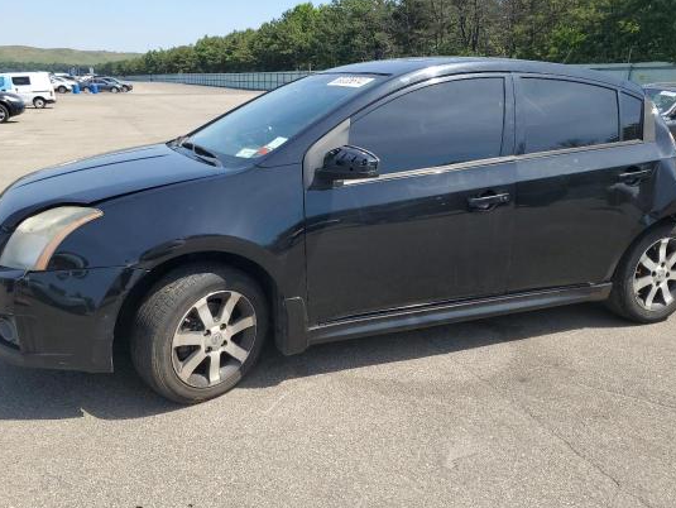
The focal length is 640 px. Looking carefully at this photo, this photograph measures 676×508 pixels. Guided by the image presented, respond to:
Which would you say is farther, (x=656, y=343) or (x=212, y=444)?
(x=656, y=343)

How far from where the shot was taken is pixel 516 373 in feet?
12.0

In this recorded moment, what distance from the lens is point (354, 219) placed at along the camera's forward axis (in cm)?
333

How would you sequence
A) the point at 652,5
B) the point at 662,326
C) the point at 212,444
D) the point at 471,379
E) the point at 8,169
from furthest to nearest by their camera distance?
the point at 652,5 → the point at 8,169 → the point at 662,326 → the point at 471,379 → the point at 212,444

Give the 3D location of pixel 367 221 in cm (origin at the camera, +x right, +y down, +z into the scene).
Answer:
(15, -17, 336)

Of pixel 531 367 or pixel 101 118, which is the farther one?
pixel 101 118

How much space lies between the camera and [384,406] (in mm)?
3280

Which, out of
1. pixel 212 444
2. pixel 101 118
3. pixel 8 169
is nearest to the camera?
pixel 212 444

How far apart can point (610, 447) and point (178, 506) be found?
6.36 feet

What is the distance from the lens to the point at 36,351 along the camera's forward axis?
2977mm

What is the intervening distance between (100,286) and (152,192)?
51 centimetres

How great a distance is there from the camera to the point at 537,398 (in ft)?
11.1

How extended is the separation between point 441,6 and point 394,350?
5859 centimetres

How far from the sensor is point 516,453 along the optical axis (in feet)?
9.50

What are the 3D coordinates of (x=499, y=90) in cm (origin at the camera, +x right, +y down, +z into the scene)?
(95, -96, 377)

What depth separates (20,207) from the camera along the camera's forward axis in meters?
3.19

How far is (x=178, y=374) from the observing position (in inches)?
124

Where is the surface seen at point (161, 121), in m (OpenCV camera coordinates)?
(-6.37, -4.75, 22.91)

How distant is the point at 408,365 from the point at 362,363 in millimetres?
273

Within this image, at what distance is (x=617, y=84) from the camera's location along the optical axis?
13.9 feet

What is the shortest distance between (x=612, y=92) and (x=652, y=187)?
67 centimetres

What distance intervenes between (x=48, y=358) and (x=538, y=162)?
9.44 ft
